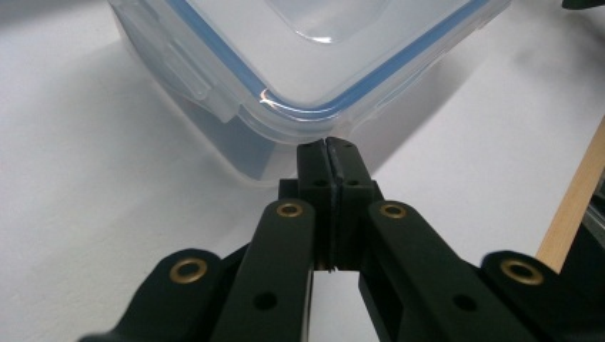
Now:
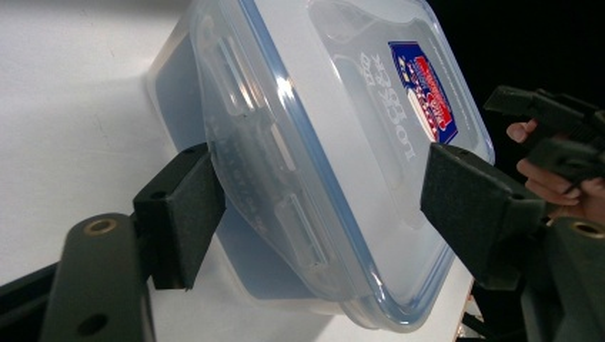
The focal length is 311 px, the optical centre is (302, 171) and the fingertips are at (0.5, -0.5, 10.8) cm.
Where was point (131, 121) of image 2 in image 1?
[122, 71]
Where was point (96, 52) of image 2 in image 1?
[85, 32]
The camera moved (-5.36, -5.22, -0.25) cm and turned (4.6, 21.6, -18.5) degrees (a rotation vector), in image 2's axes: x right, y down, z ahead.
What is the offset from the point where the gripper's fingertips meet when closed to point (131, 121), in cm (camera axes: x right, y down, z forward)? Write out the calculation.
Same point in image 1: (122, 71)
Lens distortion: small
With the camera's turn undone = (122, 71) rotated by (-4.6, -21.6, 18.5) degrees = (-17, -21)
Disparity in x = -17 - 131 = -148 px
Pixels from centre = -17 - 302 = -319 px
Depth = (focal length * move right - pixels from centre * move ahead) / disparity = (311 * (-5.36) - (-319) * (-0.25)) / (-148) = (-1666.96 - 79.75) / (-148) = -1746.71 / (-148) = 11.8 cm
Right of the camera = (x - centre x) * depth / focal length = (131 - 302) * 11.8 / 311 = -6.5 cm
Down from the camera = (y - centre y) * depth / focal length = (121 - 171) * 11.8 / 311 = -1.9 cm
Offset = (right, down, depth) - fingertips = (-6.5, -1.9, 11.8) - (0.5, -0.5, 10.8) = (-7.0, -1.4, 1.0) cm
Between the fingers? no
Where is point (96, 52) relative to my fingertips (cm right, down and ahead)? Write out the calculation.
Same point in image 1: (85, 32)
Lens distortion: small
With the camera's turn undone = (85, 32) rotated by (-4.6, -21.6, 18.5) degrees = (-55, -93)
Disparity in x = -55 - 96 = -151 px
Pixels from centre = -55 - 302 = -357 px
Depth = (focal length * move right - pixels from centre * move ahead) / disparity = (311 * (-5.36) - (-357) * (-0.25)) / (-151) = (-1666.96 - 89.25) / (-151) = -1756.21 / (-151) = 11.6 cm
Right of the camera: about -7.8 cm
Down from the camera: about -4.6 cm
Offset = (right, down, depth) - fingertips = (-7.8, -4.6, 11.6) - (0.5, -0.5, 10.8) = (-8.3, -4.1, 0.8) cm
Between the fingers? no
